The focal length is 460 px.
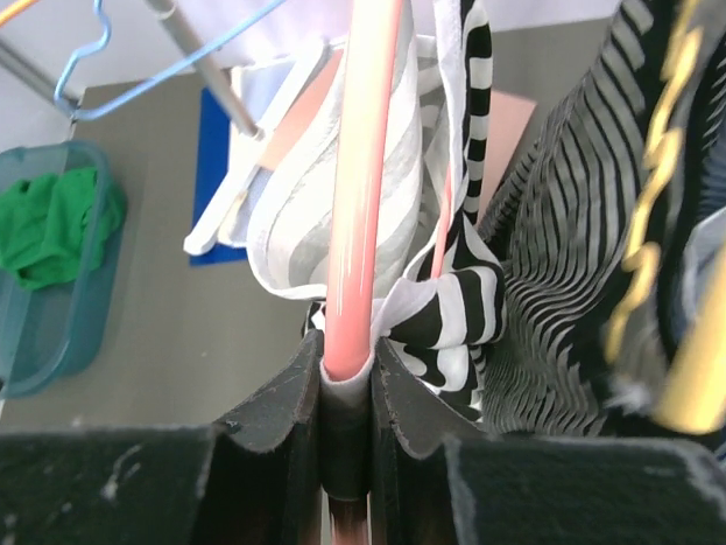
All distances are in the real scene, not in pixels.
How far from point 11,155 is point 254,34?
16.43 inches

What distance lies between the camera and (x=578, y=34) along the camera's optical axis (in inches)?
25.02

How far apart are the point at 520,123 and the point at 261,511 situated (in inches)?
24.94

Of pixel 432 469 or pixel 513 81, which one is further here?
pixel 513 81

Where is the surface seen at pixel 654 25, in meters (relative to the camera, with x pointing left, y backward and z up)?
(-0.131, -0.204, 0.111)

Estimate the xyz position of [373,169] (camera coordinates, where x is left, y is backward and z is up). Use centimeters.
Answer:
(-0.2, -10.9, 2.4)

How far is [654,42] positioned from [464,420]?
0.214 meters

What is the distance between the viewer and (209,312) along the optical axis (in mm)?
625

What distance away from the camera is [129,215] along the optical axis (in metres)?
0.708

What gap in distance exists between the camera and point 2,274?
2.298ft

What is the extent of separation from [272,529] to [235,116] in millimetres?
607

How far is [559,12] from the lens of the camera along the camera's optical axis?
0.634 m

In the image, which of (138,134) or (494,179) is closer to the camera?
(494,179)

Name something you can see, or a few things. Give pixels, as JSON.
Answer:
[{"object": "thin pink hanger", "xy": [363, 168]}, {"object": "dark striped garment", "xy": [582, 226]}]

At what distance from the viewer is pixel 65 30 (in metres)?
0.702

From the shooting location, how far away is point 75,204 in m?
0.693

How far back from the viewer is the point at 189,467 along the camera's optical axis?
0.033 metres
